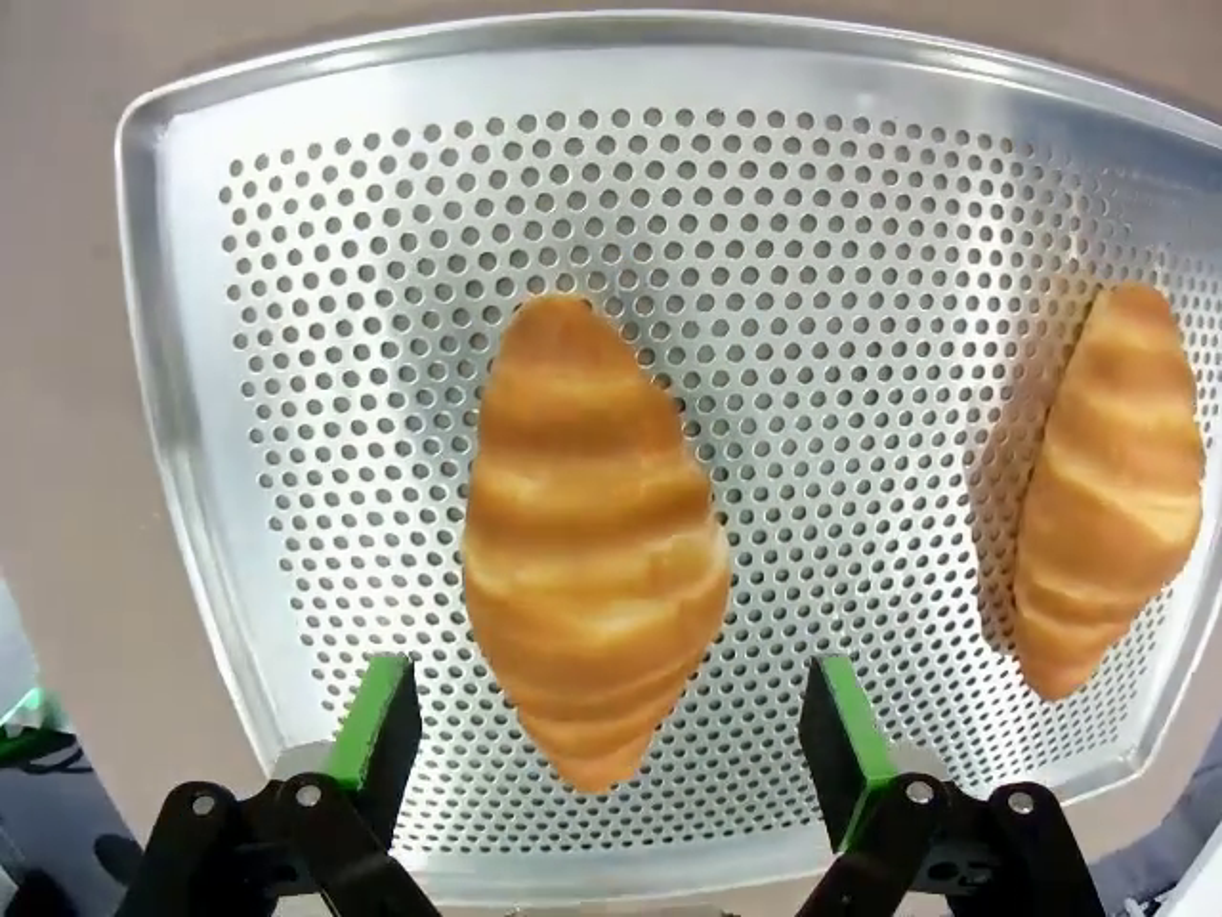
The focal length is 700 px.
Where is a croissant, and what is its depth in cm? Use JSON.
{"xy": [594, 545], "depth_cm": 15.5}
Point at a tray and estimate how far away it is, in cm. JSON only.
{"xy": [251, 383], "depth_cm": 17.9}
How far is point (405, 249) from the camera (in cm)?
17.1
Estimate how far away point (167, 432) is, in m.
0.175
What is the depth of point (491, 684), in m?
0.219
